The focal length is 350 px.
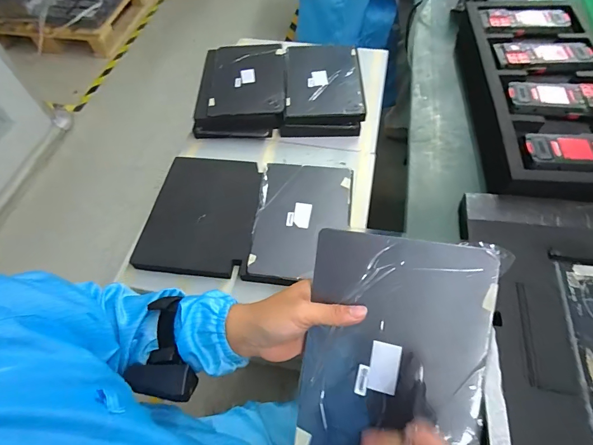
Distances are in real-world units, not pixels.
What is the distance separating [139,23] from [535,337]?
230.1 cm

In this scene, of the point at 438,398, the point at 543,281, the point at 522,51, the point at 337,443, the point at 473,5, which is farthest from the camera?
the point at 473,5

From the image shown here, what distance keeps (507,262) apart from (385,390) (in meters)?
0.166

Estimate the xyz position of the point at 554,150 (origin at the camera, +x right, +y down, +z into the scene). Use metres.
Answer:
(0.378, -0.105, 0.520)

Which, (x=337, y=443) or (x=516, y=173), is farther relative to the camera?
(x=516, y=173)

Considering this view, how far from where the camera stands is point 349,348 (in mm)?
356

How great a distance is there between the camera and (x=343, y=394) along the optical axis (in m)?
0.358

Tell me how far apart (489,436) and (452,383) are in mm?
110

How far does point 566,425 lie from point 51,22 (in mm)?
2317

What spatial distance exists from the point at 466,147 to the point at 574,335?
33.4 cm

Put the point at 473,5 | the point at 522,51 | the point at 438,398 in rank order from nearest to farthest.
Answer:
the point at 438,398
the point at 522,51
the point at 473,5

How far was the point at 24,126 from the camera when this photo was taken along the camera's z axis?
4.542 ft

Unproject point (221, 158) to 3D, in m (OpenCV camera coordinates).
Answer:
(-0.162, -0.138, 0.763)

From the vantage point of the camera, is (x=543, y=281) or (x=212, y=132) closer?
(x=543, y=281)

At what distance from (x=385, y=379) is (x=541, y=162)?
392 mm

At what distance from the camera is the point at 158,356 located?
379 millimetres

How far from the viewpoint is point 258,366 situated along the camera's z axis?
1.049 m

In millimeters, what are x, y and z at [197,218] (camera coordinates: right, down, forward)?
(-186, -7, 669)

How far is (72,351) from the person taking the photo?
26.8cm

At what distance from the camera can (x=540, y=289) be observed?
0.450 metres

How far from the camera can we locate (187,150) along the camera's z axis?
0.788m

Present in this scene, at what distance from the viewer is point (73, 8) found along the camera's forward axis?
5.603ft

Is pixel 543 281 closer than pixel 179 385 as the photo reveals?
No
